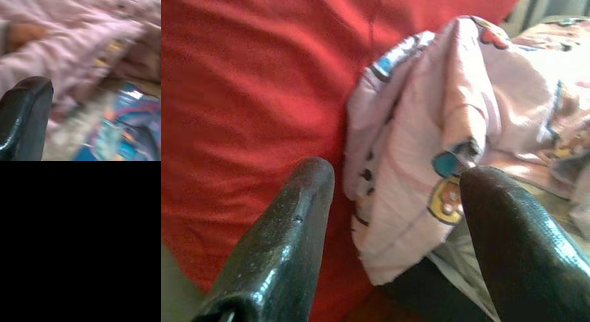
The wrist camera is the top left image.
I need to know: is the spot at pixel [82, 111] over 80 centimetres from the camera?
No.
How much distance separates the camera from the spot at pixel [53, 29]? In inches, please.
16.5
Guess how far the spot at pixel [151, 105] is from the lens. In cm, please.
35.5
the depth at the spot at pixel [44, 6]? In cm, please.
48.6
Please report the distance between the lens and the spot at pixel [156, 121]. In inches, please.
12.9
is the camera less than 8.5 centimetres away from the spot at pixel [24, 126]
Yes.
